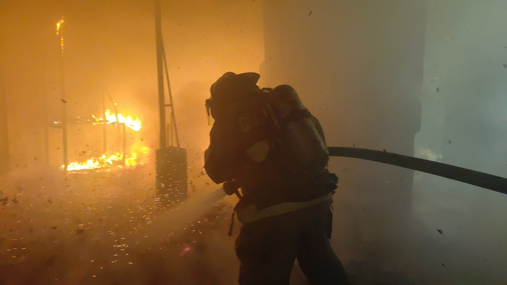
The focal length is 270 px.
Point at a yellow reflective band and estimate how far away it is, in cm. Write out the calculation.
Position in the image: (276, 209)
Endpoints: (238, 216), (332, 197)
Size in pixels = √((332 − 238)² + (216 − 197)²) = 96 px
True size ≈ 56.0 cm
Distance = focal length × true size ÷ size in pixels = 270 × 56.0 ÷ 96 = 157.5 cm
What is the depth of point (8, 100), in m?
2.59
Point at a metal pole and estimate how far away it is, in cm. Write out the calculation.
Position in the image: (63, 105)
Endpoints: (62, 22), (65, 171)
Size in pixels = √((65 − 62)² + (171 − 22)²) = 149 px
True size ≈ 144.4 cm
Distance = focal length × true size ÷ size in pixels = 270 × 144.4 ÷ 149 = 261.7 cm
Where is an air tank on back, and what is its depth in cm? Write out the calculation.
Position in the image: (299, 130)
Endpoints: (278, 85), (318, 172)
Size in pixels = √((318 − 278)² + (172 − 85)²) = 96 px
True size ≈ 53.8 cm
Distance = focal length × true size ÷ size in pixels = 270 × 53.8 ÷ 96 = 151.3 cm
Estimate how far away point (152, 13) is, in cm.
263.7
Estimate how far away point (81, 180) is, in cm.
255.9
